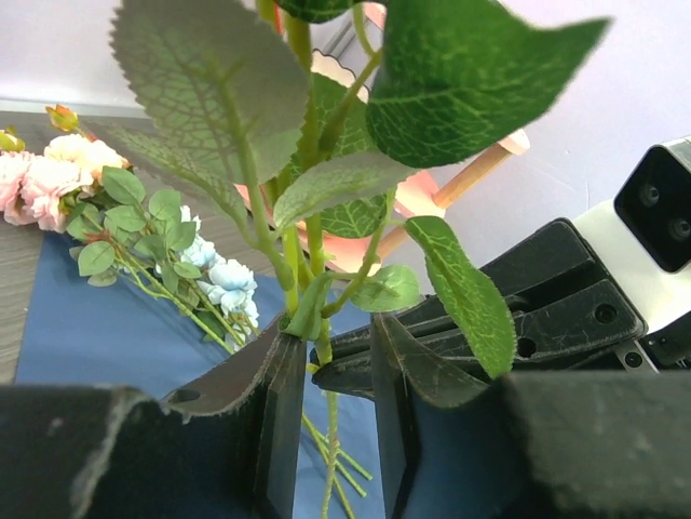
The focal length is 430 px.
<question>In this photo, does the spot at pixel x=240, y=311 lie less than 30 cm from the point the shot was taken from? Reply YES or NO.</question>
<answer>NO</answer>
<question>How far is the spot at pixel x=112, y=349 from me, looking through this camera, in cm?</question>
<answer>43.4 cm</answer>
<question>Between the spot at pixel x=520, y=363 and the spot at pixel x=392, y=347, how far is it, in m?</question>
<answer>0.088 m</answer>
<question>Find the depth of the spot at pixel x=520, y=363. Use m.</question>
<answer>0.164 m</answer>
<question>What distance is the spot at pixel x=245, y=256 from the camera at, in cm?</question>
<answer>63.0 cm</answer>
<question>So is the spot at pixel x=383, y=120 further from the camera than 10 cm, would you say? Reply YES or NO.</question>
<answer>NO</answer>
